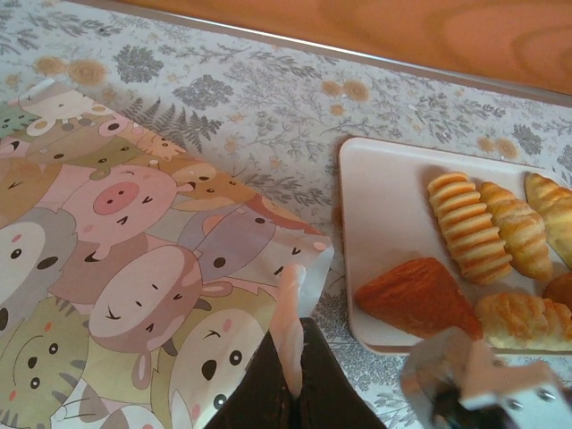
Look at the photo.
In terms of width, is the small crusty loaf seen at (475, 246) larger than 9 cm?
No
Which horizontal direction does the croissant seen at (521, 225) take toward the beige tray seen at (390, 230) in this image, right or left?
left
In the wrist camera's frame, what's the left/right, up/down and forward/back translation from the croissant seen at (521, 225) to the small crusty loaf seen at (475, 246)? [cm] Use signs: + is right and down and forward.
-6.9, 2.3, -2.1
